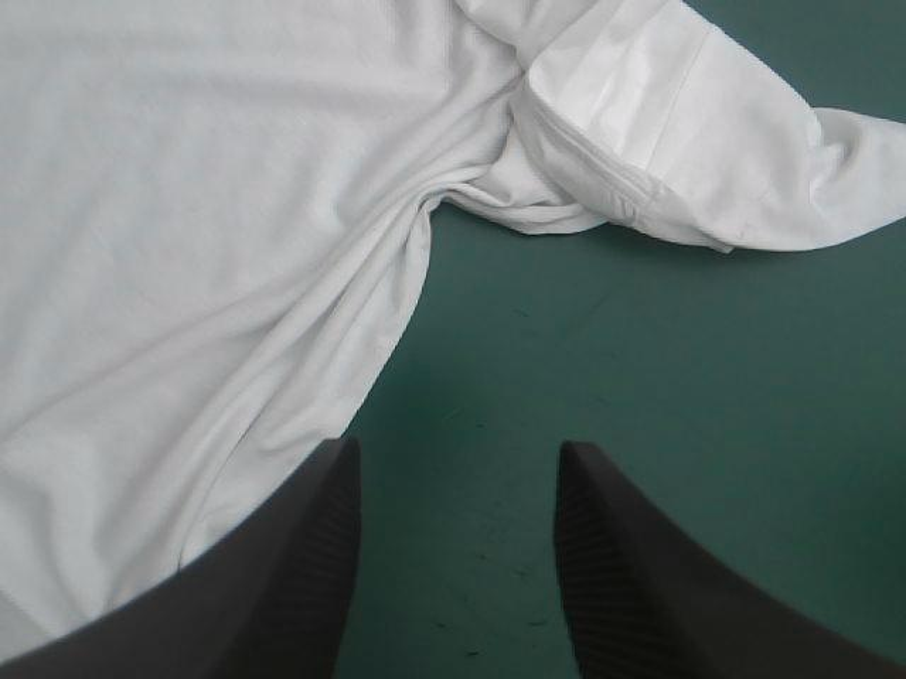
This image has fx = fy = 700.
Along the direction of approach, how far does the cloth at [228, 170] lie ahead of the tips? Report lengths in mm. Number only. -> 216
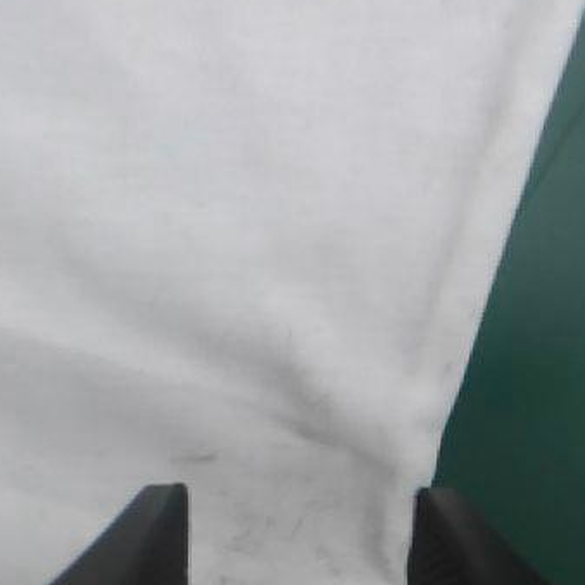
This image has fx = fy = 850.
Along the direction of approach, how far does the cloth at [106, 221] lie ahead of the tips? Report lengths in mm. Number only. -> 66
